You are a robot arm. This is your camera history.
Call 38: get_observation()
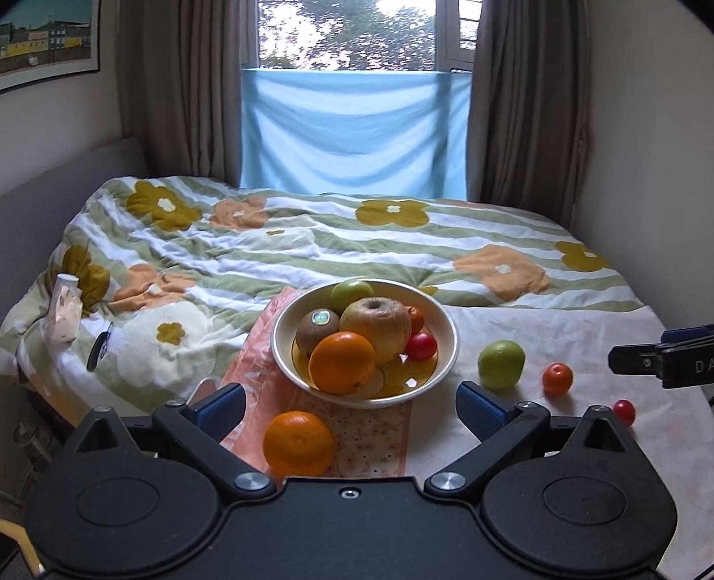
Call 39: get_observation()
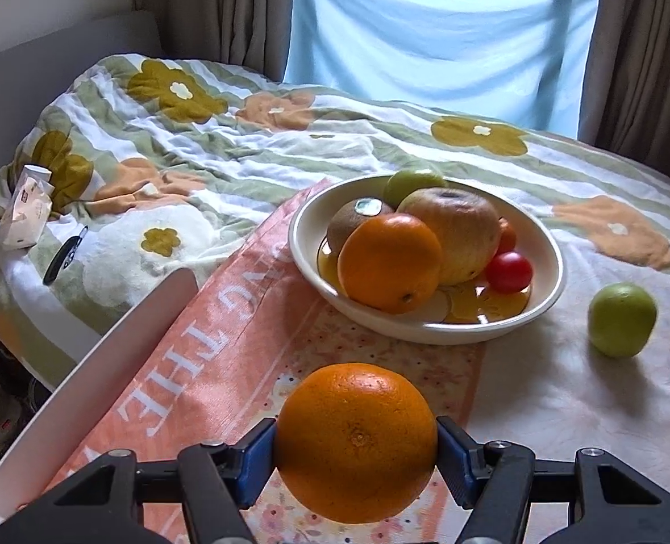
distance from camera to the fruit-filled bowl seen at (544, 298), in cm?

It's 25.4 cm away.

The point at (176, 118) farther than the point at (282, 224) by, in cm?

By about 69.3 cm.

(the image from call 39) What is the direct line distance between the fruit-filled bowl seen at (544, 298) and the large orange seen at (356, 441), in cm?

Around 19.5 cm, point to point.

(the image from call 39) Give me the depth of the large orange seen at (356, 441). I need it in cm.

About 11.3 cm from the camera.

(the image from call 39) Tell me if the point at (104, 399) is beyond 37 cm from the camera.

nope

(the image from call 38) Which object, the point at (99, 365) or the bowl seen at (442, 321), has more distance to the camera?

Looks like the point at (99, 365).

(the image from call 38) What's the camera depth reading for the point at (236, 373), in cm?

Roughly 33.2 cm from the viewpoint.

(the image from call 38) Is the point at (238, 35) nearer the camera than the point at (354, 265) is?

nope

